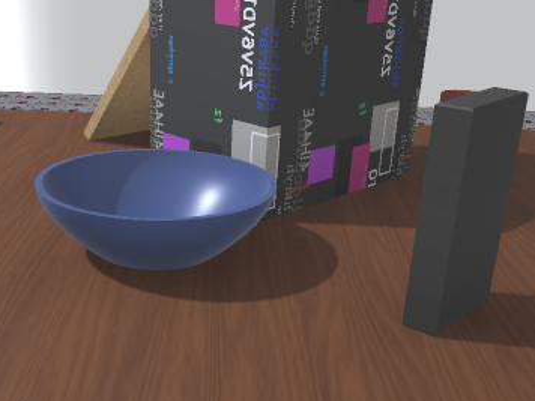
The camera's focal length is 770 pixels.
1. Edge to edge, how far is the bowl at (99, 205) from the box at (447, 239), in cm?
6.3
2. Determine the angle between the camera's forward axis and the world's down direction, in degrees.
72
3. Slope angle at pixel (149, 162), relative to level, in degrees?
67
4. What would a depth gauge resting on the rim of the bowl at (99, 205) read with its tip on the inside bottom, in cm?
2.7
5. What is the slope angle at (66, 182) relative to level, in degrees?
62
